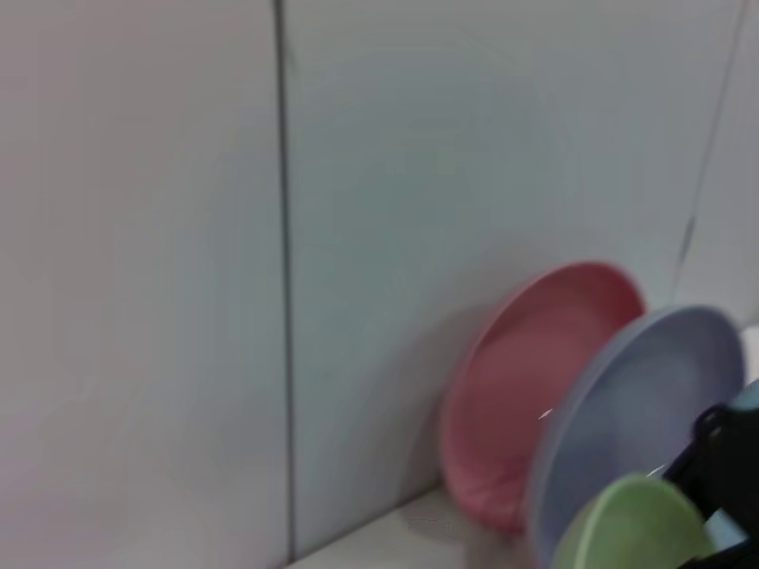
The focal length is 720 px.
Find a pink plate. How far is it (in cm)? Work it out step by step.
Location: (552, 325)
Edges: (459, 504), (593, 262)
Size in pixels = √((593 − 459)² + (504 − 262)²) = 277 px
Real size ≈ 18.2 cm
Depth = focal length × real size / size in pixels = 720 × 18.2 / 277 = 47.3 cm
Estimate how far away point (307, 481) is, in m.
0.471
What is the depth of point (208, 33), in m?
0.324
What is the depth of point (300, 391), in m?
0.440
